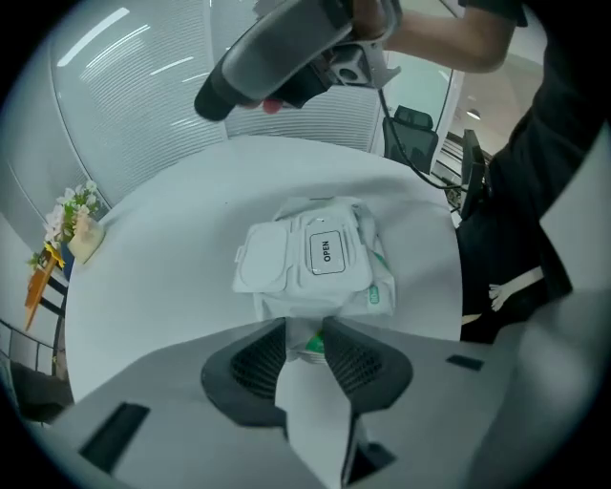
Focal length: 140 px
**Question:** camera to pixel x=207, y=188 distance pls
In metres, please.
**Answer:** 0.32 metres

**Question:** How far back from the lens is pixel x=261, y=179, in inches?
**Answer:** 13 inches

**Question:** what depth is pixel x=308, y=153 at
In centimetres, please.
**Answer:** 45 centimetres

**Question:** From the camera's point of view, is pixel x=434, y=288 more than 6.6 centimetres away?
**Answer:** yes

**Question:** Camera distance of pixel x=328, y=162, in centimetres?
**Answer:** 39 centimetres

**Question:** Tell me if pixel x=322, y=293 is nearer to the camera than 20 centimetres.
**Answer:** yes

